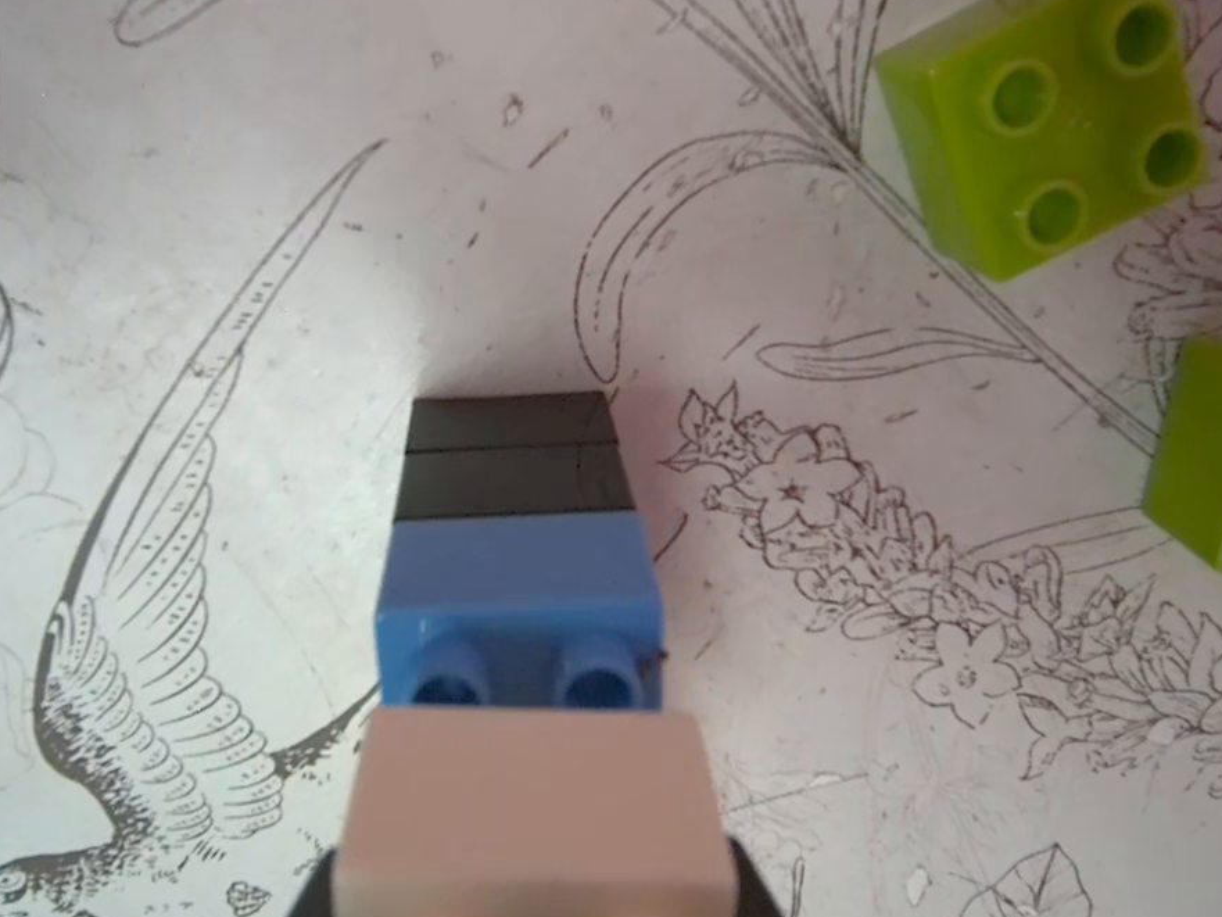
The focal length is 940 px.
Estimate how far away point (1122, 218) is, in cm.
12.9
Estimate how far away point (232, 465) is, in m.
0.16
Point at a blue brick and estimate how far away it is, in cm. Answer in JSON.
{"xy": [518, 611], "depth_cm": 10.3}
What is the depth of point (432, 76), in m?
0.14
